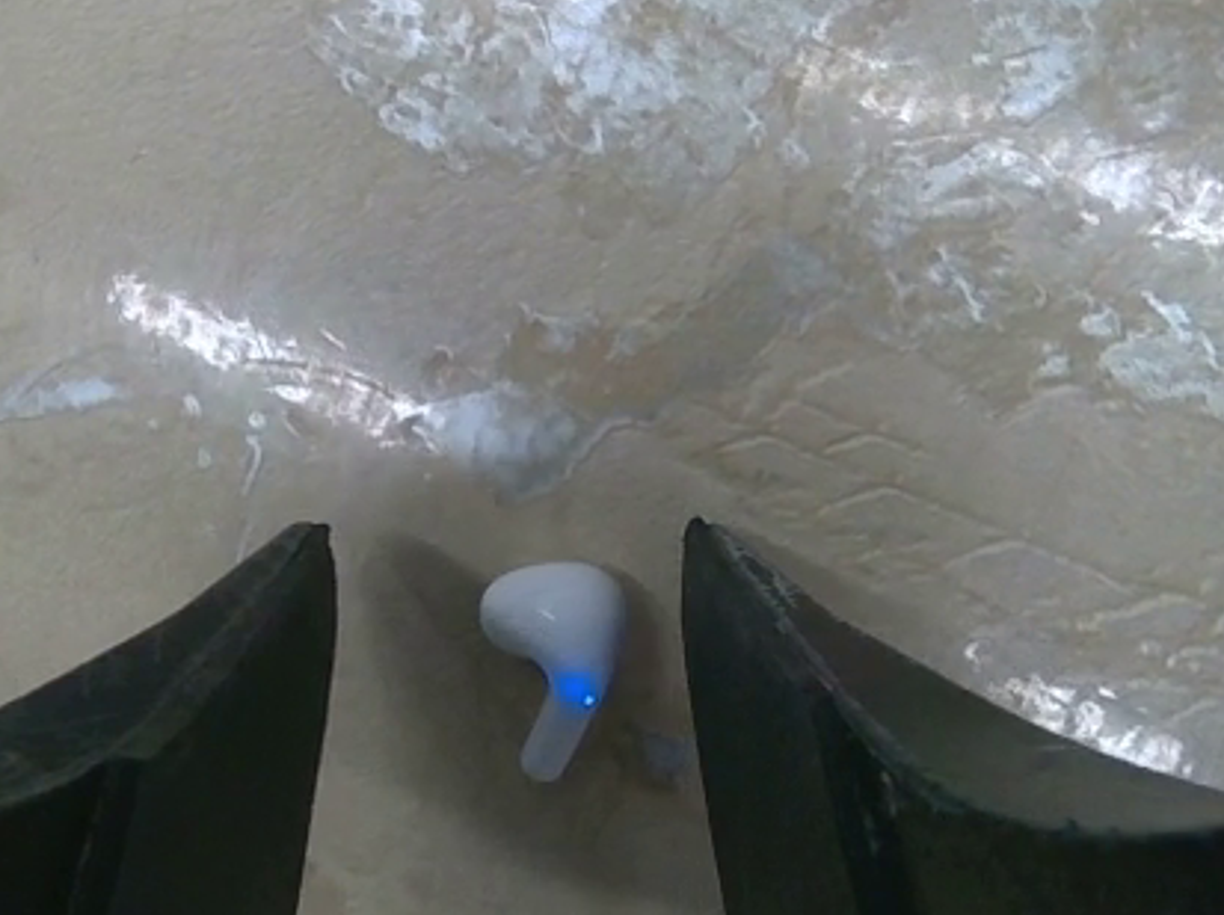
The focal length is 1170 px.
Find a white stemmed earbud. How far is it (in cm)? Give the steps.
Position in the image: (558, 614)
Endpoints: (540, 566), (586, 728)
Apparent size = √((586 − 540)² + (728 − 566)²) = 168 px
True size ≈ 2.3 cm
Depth = focal length × true size ÷ apparent size = 1170 × 2.3 ÷ 168 = 16.0 cm
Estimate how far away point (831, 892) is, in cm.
8.0
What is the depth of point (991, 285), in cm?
13.9
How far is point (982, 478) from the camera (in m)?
0.14
